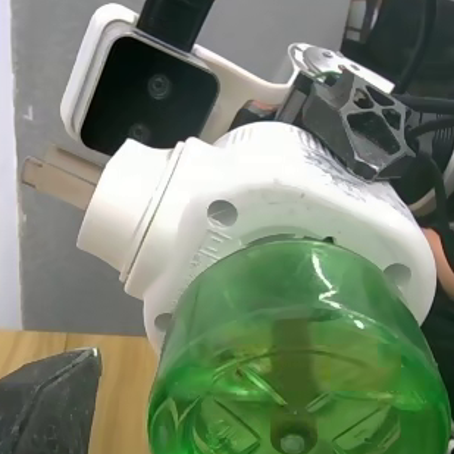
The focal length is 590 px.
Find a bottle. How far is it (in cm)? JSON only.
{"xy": [294, 409], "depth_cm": 8.7}
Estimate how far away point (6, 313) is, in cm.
66.2
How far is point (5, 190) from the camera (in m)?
0.61
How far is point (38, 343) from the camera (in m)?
0.53
